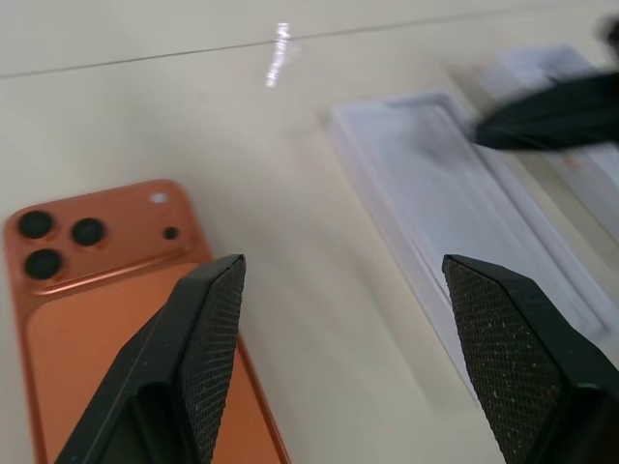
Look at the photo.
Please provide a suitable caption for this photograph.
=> An orange smartphone and white trays rest on a pale surface beneath the black jaws of a gripper.
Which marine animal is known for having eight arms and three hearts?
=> The octopus
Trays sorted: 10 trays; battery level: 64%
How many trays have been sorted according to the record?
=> 10 trays
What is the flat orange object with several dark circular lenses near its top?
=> It appears to be a smartphone lying with its back facing upward.
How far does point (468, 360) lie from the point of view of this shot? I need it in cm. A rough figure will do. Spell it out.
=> Nine centimetres.
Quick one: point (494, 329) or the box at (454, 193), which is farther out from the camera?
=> The box at (454, 193).
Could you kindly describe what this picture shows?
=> The picture shows a close view of a pale surface holding an orange phone and white tray-like boxes, with two black textured gripper fingers in the foreground and a blurred dark object at the upper right.
